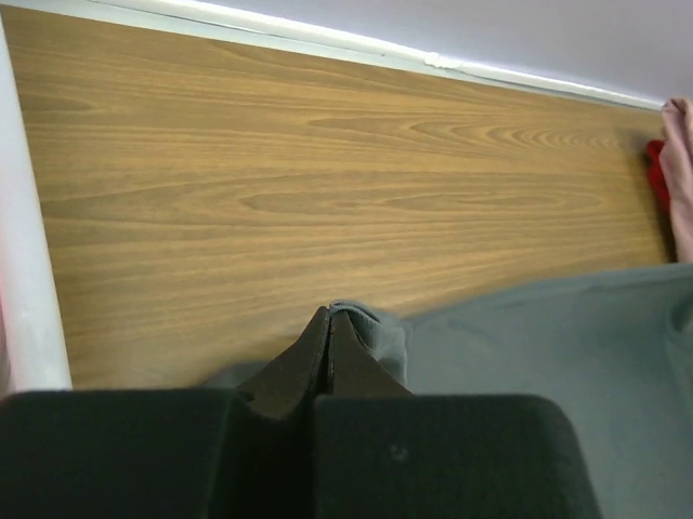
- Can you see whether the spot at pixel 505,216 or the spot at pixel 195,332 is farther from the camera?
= spot at pixel 505,216
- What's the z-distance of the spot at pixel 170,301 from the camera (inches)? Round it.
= 10
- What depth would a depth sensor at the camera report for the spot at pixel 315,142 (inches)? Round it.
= 13
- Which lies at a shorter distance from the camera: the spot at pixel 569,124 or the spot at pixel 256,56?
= spot at pixel 256,56
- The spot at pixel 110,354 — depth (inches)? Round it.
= 9
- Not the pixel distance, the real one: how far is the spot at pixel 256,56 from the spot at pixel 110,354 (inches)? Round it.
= 10
